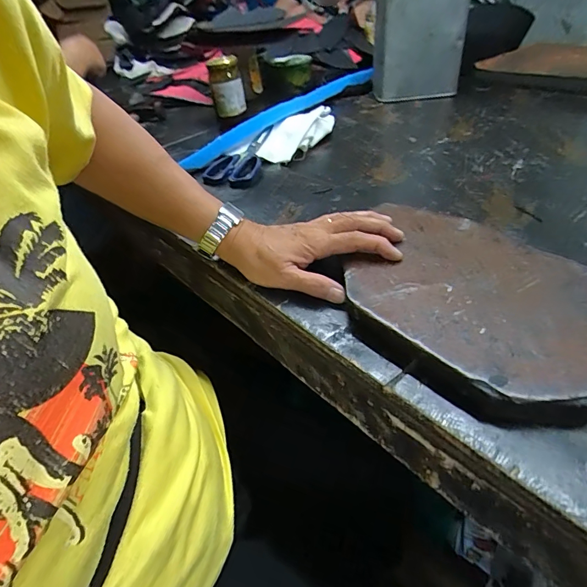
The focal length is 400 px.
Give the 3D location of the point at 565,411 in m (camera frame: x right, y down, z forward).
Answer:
(0.172, 0.074, 0.254)

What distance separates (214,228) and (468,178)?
336mm

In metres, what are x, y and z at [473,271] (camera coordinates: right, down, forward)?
(0.156, -0.019, 0.349)

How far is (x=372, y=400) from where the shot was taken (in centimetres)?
31.3

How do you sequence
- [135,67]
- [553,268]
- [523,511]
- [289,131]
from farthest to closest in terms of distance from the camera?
1. [135,67]
2. [289,131]
3. [553,268]
4. [523,511]

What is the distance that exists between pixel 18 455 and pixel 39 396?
2.2 cm

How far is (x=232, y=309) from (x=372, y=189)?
24.3 cm

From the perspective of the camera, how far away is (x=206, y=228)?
15.37 inches

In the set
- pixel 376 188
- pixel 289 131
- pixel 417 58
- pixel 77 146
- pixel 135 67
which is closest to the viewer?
pixel 77 146

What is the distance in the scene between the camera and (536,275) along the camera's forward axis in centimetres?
33.6

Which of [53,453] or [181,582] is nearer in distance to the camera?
[53,453]

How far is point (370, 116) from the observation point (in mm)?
750

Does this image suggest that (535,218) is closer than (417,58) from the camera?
Yes

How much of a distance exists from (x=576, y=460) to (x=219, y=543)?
0.25 metres

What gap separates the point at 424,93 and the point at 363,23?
0.55 meters

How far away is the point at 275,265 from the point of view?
1.223 feet

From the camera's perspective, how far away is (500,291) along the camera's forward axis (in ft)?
1.08

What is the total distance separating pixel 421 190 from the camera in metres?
0.51

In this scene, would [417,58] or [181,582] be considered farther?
[417,58]

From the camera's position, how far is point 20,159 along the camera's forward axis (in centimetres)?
17.1

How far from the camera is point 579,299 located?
309mm

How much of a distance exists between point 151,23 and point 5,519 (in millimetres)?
1510

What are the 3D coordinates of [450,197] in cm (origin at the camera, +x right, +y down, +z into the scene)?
(19.1, -11.7, 48.8)
